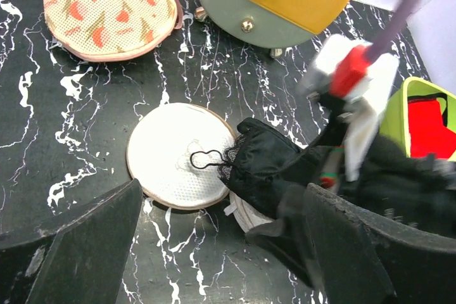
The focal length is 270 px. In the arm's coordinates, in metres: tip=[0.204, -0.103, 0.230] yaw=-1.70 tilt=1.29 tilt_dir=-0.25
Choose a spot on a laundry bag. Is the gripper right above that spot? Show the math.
Laundry bag: pixel (107, 30)
Going straight down, the gripper lands at: (157, 234)
Gap right in the picture ≈ -0.099 m
Gap up in the picture ≈ 0.254 m
Picture right, in the arm's axes = (cos(yaw), sin(yaw)) = (cos(-1.70), sin(-1.70)) = (-0.129, -0.992)
Picture up, in the arm's axes = (-sin(yaw), cos(yaw)) = (0.992, -0.129)
Move = gap right × picture right + gap up × picture up = -0.099 × (-0.129, -0.992) + 0.254 × (0.992, -0.129) = (0.265, 0.065) m
Target = tip + move = (0.204, -0.103) + (0.265, 0.065) = (0.469, -0.038) m
Distance to move = √(0.265² + 0.065²) = 0.273 m
Lined up (within 0.02 m)? 0.273 ≥ 0.02, so no
